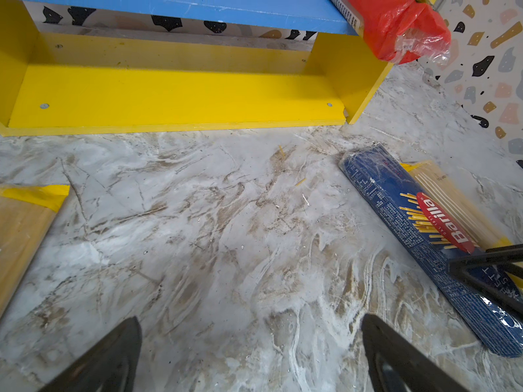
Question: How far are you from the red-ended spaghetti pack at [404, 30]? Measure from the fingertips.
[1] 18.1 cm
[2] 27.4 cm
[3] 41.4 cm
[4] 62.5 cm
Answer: 2

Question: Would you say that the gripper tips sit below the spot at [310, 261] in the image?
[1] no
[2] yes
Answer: 2

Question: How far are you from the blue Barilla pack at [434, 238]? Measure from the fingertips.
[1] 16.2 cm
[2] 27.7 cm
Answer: 2

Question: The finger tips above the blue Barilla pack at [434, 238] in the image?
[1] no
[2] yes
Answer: 1

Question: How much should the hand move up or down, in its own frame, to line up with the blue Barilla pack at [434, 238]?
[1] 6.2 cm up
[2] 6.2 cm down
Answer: 2

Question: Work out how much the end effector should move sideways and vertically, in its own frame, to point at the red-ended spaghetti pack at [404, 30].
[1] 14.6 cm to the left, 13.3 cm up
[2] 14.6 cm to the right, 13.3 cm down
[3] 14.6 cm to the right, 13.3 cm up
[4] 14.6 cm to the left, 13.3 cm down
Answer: 3

